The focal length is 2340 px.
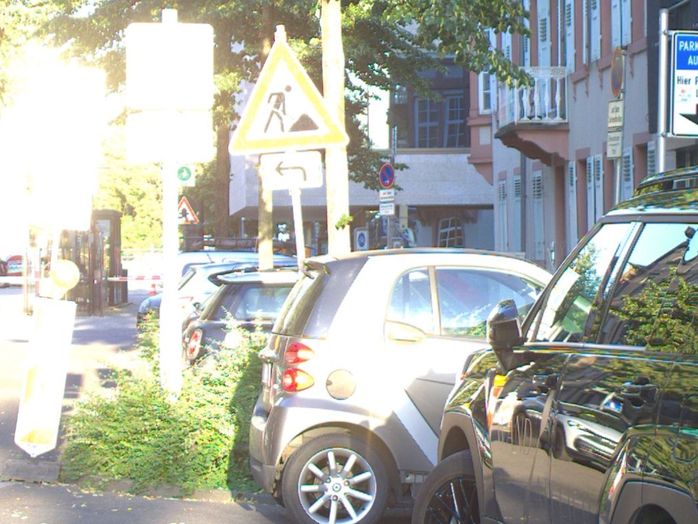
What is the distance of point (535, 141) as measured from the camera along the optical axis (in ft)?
135

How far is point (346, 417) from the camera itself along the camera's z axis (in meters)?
12.4

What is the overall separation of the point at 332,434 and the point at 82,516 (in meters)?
2.32

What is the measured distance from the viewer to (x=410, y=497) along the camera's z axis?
40.2 feet

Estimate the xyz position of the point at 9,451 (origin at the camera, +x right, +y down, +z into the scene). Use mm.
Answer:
(-2806, 1552, 19293)

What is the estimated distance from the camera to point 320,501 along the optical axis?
12.2 m

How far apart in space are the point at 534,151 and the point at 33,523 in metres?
33.9

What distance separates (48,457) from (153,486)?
3474 millimetres

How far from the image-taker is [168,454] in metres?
15.4

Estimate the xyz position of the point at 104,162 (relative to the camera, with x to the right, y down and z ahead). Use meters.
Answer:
(-1.74, -0.70, 16.66)

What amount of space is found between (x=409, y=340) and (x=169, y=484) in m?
3.31

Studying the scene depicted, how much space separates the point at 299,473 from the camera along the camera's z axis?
1229 cm

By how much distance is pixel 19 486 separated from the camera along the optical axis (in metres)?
16.2

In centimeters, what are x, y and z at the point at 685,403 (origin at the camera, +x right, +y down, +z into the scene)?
(97, 40, 670)

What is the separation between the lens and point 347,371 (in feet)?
40.7

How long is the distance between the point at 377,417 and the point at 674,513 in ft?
19.5

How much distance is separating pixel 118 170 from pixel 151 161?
0.60m

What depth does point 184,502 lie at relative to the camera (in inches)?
592
